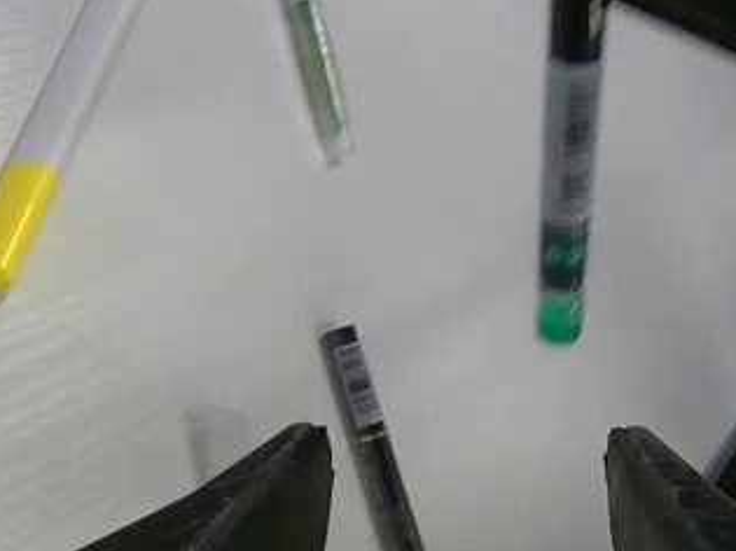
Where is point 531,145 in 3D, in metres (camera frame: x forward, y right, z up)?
(0.405, 0.073, 0.057)

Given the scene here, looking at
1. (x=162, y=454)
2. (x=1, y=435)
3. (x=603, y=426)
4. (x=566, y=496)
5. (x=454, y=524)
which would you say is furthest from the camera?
(x=603, y=426)

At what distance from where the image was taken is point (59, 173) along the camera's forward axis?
240 millimetres

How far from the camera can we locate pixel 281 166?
0.30 m

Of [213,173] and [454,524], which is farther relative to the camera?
[454,524]

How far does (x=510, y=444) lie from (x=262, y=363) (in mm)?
114

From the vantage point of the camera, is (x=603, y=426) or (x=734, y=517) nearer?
(x=734, y=517)

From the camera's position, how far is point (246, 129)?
294 mm

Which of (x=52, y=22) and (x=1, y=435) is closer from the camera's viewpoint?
(x=1, y=435)

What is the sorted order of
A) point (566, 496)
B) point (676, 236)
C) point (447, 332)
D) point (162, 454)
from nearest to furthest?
1. point (162, 454)
2. point (447, 332)
3. point (566, 496)
4. point (676, 236)

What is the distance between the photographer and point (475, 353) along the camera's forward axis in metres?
0.34

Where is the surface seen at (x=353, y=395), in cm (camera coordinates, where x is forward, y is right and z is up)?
(28.8, -0.4, -3.8)

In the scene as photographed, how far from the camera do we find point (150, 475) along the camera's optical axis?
0.24 metres

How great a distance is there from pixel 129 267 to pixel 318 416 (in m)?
0.07

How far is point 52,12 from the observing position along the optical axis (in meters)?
0.26

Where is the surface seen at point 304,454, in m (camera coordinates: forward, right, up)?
(0.132, -0.009, -0.026)

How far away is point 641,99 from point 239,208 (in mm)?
295

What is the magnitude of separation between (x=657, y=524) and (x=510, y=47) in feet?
1.13

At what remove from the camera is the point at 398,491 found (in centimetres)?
28.7

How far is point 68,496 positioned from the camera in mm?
224

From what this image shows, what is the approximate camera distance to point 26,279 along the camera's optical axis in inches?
9.19

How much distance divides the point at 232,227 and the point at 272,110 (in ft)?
0.15

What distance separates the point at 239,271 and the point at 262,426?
1.80 inches
